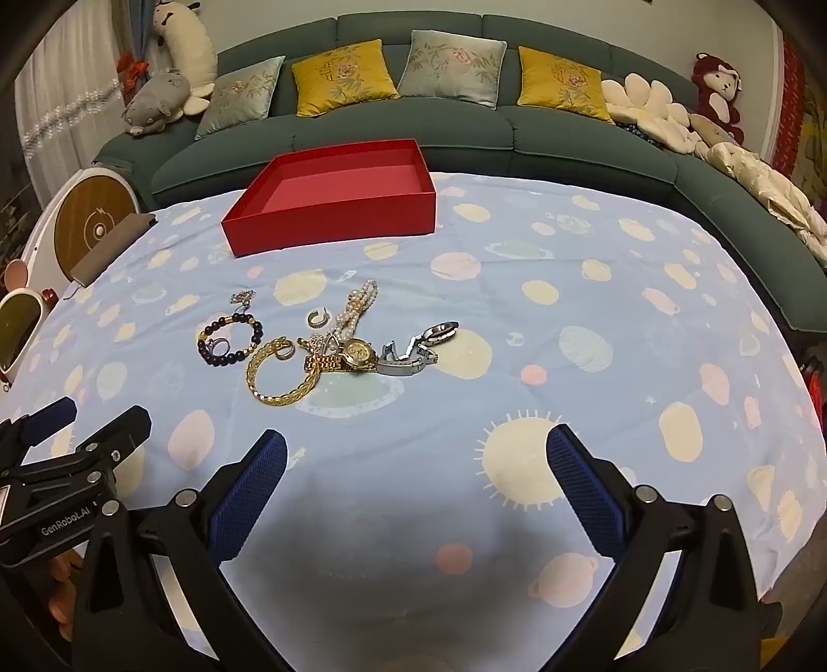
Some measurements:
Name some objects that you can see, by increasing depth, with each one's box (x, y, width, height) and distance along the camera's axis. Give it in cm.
- gold wristwatch: [304, 338, 74, 35]; 21.5 cm
- gold bracelet: [246, 337, 75, 69]; 23.8 cm
- black bead bracelet: [197, 312, 66, 54]; 24.0 cm
- red box: [222, 139, 214, 118]; 42.2 cm
- light green floral pillow: [195, 56, 90, 84]; 94.9 cm
- yellow pillow: [292, 39, 107, 78]; 95.4 cm

